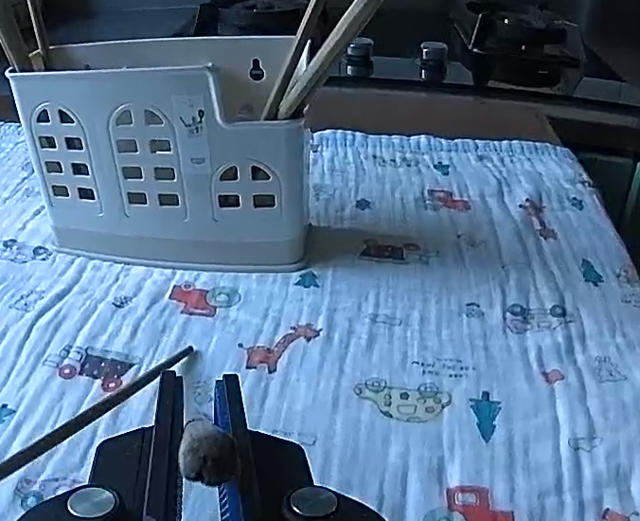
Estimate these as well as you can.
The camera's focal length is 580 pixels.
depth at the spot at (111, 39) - 948 millimetres
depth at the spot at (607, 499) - 250 millimetres
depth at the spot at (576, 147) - 701 millimetres
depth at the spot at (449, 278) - 393 millimetres
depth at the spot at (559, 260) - 412 millimetres
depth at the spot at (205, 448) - 88 millimetres
